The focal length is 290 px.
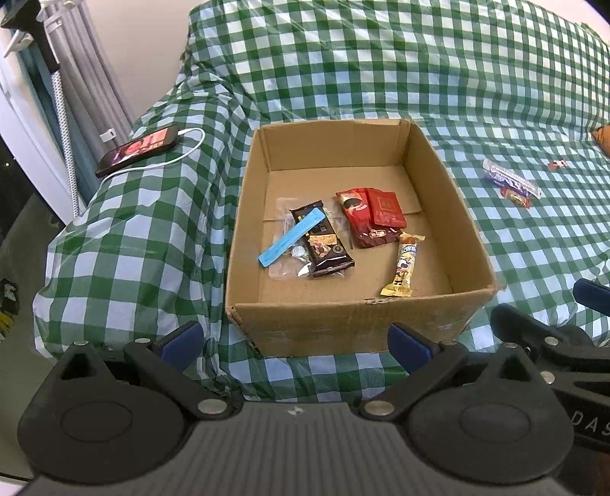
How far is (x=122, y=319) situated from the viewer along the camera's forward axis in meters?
0.25

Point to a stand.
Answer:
[50,57]

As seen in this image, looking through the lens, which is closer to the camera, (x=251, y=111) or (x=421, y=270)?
(x=421, y=270)

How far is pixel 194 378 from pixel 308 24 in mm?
727

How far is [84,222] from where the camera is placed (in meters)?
0.31

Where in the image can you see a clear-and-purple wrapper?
[509,182]

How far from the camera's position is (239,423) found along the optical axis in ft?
0.17

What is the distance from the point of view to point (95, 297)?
0.25m

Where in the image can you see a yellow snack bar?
(404, 265)

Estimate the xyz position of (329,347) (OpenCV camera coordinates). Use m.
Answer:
(0.038, 0.109, 0.319)

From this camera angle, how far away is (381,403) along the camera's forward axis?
61 mm

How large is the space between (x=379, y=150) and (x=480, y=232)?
235 millimetres

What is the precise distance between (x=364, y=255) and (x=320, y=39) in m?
0.52

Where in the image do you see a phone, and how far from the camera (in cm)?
(139, 150), 38.7 cm

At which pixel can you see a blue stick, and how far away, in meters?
[292,237], 0.389 meters

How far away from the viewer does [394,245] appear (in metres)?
0.40

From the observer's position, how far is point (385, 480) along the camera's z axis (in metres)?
0.04

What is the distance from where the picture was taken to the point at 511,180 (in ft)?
1.56

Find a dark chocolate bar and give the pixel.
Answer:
[324,240]

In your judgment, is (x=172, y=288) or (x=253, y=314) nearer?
(x=253, y=314)

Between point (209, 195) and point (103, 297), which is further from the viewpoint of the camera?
point (209, 195)

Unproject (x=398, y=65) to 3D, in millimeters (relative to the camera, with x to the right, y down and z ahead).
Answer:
(247, -463, 550)
